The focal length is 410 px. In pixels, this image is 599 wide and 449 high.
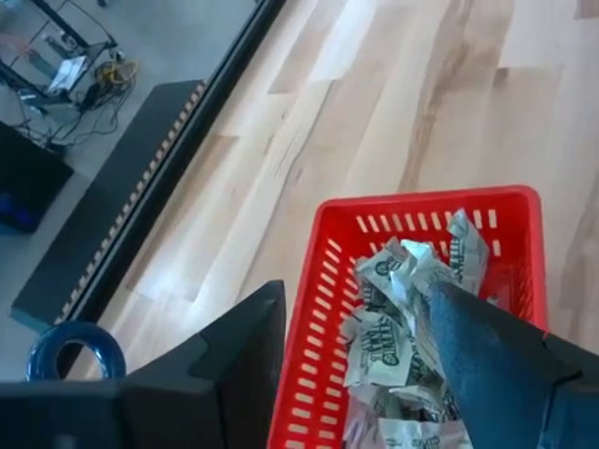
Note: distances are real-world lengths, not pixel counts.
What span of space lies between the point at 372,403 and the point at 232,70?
0.382 m

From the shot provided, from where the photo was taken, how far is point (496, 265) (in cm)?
21.4

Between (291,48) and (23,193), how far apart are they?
7.833 feet

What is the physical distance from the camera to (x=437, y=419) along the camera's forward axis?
16.8 centimetres

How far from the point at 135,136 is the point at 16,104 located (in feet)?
4.491

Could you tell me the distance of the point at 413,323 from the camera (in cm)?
17.8

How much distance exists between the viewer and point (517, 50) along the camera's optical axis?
29.0cm

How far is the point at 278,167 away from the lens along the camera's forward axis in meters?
0.350

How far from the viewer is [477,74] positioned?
0.975 feet

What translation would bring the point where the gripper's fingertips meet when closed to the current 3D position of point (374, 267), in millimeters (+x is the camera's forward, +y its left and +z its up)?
(105, -24, -3)

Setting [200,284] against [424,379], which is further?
[200,284]

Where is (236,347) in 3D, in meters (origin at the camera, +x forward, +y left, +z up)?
(0.069, 0.011, -0.021)

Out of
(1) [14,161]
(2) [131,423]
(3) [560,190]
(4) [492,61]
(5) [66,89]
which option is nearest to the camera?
(2) [131,423]

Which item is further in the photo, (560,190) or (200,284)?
(200,284)

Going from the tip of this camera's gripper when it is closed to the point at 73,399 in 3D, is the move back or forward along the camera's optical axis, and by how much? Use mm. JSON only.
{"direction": "back", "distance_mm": 73}

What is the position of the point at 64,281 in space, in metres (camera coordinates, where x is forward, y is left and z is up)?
(1.922, 1.086, -0.263)

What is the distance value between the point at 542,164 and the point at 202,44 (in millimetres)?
2614

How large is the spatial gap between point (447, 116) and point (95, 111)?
9.648ft

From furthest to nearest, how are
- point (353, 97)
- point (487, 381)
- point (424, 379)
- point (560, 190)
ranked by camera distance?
point (353, 97) → point (560, 190) → point (424, 379) → point (487, 381)

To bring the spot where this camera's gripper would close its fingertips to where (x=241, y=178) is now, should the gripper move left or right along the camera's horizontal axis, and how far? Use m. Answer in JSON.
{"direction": "left", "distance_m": 0.068}

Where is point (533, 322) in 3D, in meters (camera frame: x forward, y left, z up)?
(0.152, -0.092, -0.038)

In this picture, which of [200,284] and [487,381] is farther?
[200,284]

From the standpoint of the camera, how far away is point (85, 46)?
3062mm

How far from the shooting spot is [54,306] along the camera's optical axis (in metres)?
1.857

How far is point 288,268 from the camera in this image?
0.956 ft

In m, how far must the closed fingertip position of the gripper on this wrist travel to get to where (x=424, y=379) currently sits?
0.093

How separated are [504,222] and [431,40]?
0.705ft
